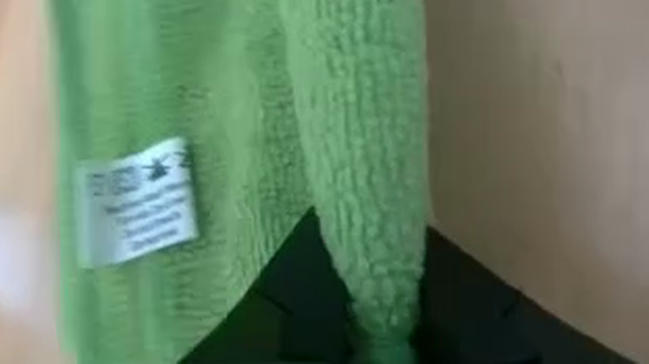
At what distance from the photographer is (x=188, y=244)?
5.49 inches

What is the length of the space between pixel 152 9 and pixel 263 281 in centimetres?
9.0

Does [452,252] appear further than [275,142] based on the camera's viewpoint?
No

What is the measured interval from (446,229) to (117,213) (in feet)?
0.24

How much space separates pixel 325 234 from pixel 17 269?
134mm

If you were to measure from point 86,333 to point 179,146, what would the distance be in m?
0.05

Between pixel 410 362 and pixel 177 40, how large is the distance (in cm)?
9.4

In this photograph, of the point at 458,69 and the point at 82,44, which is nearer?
the point at 458,69

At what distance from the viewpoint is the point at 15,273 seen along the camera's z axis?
0.19 m

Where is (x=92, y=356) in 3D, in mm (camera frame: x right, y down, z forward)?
(-52, 39, 152)

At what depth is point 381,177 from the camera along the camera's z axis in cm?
8.6

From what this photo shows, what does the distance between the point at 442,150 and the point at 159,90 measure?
0.208ft

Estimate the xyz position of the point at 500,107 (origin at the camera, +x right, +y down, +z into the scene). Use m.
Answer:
(0.031, -0.013, 0.120)

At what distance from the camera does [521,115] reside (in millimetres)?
118

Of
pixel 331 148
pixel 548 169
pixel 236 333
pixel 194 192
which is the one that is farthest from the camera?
pixel 194 192

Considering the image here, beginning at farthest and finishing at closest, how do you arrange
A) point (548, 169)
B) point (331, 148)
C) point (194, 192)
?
point (194, 192), point (548, 169), point (331, 148)

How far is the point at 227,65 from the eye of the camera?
138 mm

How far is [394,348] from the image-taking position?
82 millimetres

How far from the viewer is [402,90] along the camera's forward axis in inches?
3.57

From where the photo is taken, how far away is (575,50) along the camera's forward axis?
0.11 metres

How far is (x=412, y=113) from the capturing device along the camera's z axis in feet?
0.30

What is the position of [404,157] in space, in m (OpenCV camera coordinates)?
(0.010, -0.003, 0.088)
